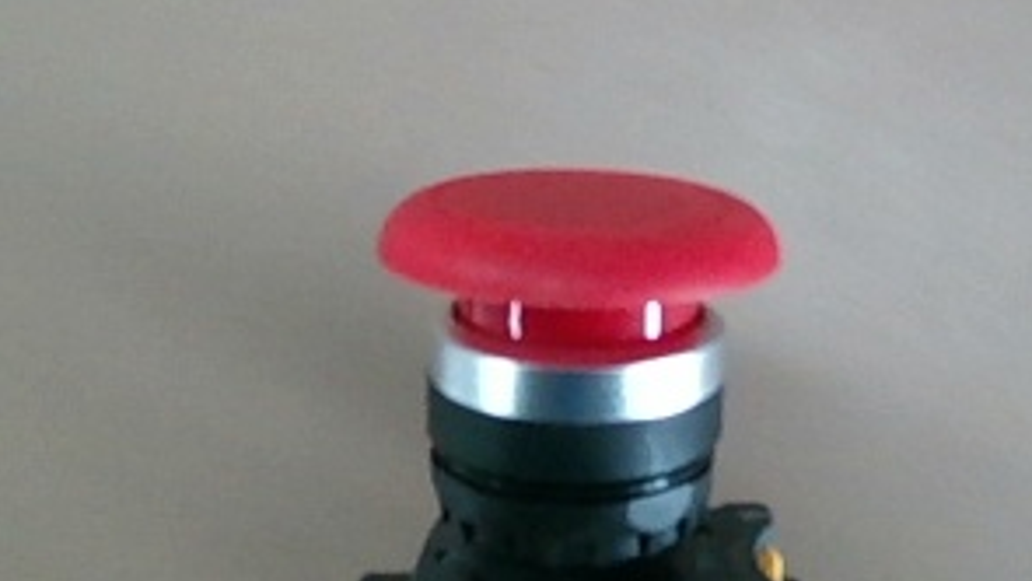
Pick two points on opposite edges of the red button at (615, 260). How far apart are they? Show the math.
Actual size ≈ 3.9 cm
Endpoints: (390, 266), (778, 256)
Apparent size = √((778 - 390)² + (266 - 256)²) = 388 px
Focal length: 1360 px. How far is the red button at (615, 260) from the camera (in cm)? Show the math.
Distance = focal length × actual size / apparent size = 1360 × 3.9 / 388 = 13.7 cm
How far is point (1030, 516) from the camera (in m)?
0.391
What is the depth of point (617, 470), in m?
0.127
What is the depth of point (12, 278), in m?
0.401
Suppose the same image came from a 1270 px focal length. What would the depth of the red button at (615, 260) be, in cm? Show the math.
Distance = focal length × actual size / apparent size = 1270 × 3.9 / 388 = 12.8 cm
